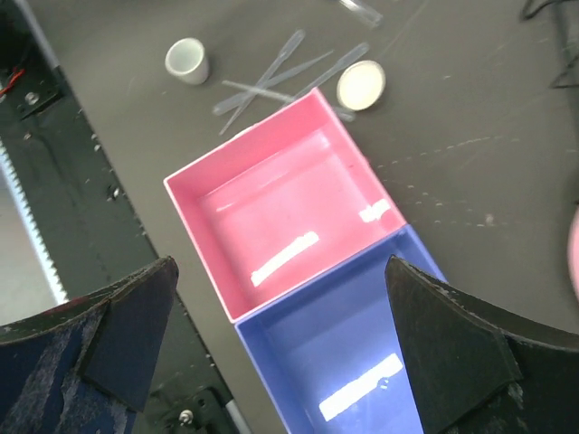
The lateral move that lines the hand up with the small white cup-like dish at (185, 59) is 11.8 centimeters to the left.
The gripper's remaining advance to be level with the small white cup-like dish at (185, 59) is 33.6 centimeters.
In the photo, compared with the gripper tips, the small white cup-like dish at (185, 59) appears higher.
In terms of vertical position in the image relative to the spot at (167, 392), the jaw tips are further up.
